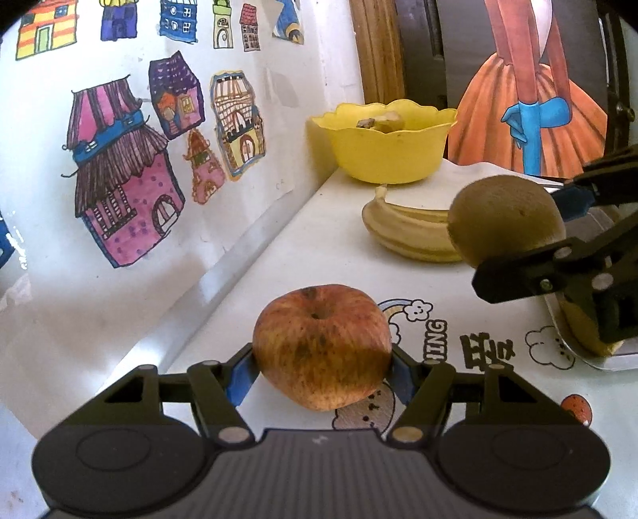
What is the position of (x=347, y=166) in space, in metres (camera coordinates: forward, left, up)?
(0.407, -0.038, 0.159)

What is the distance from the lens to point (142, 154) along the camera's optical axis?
15.0 cm

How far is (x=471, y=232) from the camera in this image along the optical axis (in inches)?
4.67

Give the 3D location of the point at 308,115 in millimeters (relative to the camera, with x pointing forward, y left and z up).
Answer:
(405, 20, 248)

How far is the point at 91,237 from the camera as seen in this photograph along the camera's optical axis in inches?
4.92

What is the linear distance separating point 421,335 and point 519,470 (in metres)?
0.15

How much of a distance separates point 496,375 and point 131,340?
0.18 meters

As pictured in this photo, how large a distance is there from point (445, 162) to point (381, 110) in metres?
0.15

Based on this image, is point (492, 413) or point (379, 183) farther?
point (379, 183)

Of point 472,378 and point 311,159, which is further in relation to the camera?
point 311,159

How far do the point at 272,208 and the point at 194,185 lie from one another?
0.13 meters

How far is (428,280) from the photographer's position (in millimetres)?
228

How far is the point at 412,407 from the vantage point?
72 mm

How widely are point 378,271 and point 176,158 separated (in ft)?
0.60

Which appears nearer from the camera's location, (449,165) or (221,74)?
(221,74)

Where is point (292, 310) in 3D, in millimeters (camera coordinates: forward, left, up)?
(129, 12, -15)

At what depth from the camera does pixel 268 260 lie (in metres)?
0.28

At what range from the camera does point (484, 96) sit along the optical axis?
57.9 cm

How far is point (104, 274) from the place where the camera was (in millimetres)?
133

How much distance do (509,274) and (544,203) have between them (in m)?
0.04

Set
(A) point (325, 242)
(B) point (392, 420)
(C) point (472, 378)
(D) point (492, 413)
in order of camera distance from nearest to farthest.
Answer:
(D) point (492, 413) → (C) point (472, 378) → (B) point (392, 420) → (A) point (325, 242)

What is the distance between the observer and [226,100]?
22.3 centimetres

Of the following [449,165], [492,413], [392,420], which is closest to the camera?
[492,413]
